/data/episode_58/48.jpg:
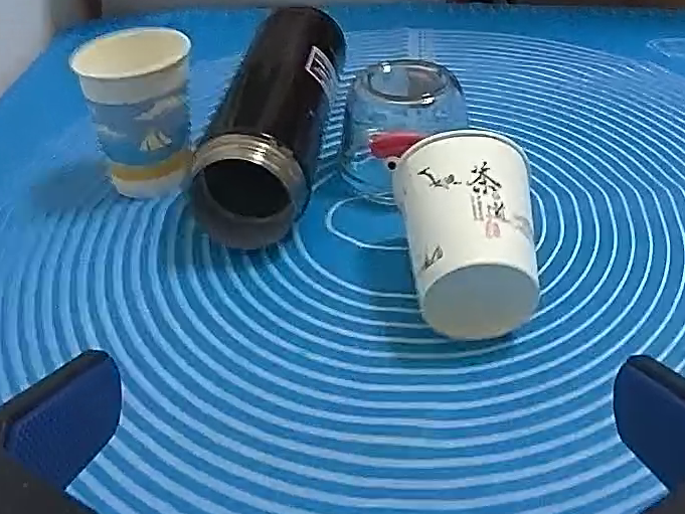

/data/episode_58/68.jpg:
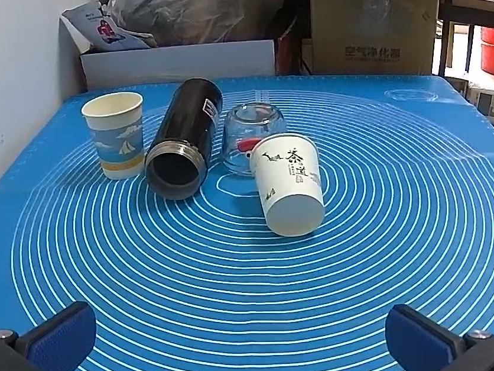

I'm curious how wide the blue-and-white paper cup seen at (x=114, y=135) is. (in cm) roughly 6.0 cm
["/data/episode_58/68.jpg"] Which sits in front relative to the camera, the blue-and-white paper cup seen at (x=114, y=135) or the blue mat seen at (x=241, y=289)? That's the blue mat.
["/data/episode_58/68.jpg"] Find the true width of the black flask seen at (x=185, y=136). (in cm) Around 6.2 cm across.
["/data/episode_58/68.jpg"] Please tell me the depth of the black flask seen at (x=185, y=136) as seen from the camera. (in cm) About 45.0 cm.
